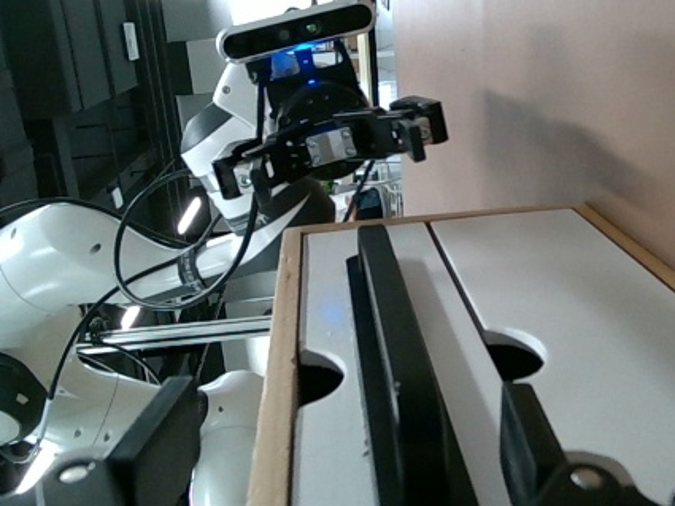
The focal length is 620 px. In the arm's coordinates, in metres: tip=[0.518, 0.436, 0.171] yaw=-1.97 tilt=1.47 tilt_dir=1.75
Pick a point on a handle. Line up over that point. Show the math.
Handle: pixel (399, 432)
Spot straight below the gripper: (404, 395)
Gap right in the picture ≈ 0.007 m
Gap up in the picture ≈ -0.006 m
Picture right, in the arm's axes = (cos(yaw), sin(yaw)) = (cos(-1.97), sin(-1.97)) = (-0.389, -0.921)
Picture up, in the arm's axes = (-sin(yaw), cos(yaw)) = (0.921, -0.389)
Move = gap right × picture right + gap up × picture up = 0.007 × (-0.389, -0.921) + (-0.006) × (0.921, -0.389) = (-0.008, -0.004) m
Goal = tip + move = (0.518, 0.436) + (-0.008, -0.004) = (0.510, 0.432) m
Length of the move = √((-0.008)² + (-0.004)²) = 0.009 m
Lined up to begin with (within 0.02 m)? 0.009 < 0.02, so yes
